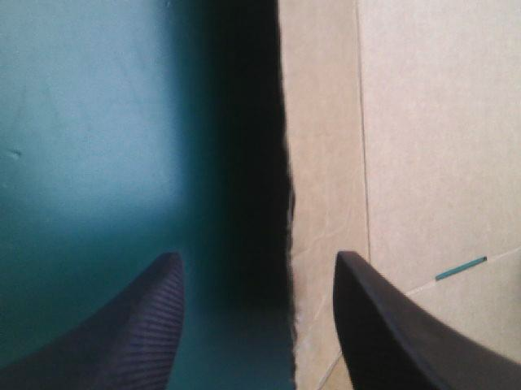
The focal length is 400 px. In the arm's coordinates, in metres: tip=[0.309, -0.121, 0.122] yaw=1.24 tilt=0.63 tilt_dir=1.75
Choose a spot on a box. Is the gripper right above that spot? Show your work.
Box: pixel (440, 122)
Where the gripper would land: (192, 246)
Error right in the picture ~ 0.168 m
Error up in the picture ~ 0.051 m
Picture right, in the arm's axes = (cos(yaw), sin(yaw)) = (cos(1.24), sin(1.24)) = (0.325, 0.946)
Picture up, in the arm's axes = (-sin(yaw), cos(yaw)) = (-0.946, 0.325)
Move = error right * picture right + error up * picture up = 0.168 * (0.325, 0.946) + 0.051 * (-0.946, 0.325) = (0.006, 0.176) m
New position = tip + move = (0.309, -0.121) + (0.006, 0.176) = (0.315, 0.055) m
Length of the move = sqrt(0.006**2 + 0.176**2) = 0.176 m
Lined up (within 0.02 m)? 0.176 >= 0.02, so no
